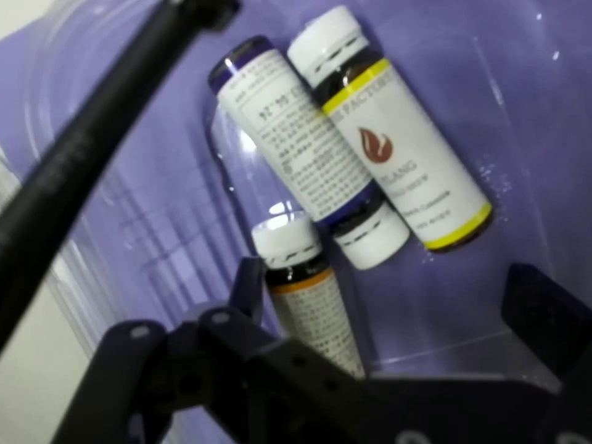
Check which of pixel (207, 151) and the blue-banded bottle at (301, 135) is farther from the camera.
pixel (207, 151)
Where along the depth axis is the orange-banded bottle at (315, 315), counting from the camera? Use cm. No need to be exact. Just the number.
15
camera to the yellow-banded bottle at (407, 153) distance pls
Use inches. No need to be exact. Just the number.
5
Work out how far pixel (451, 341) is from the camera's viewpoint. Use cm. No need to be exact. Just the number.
17
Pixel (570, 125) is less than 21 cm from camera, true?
Yes
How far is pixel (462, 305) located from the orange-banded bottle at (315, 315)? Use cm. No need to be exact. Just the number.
6
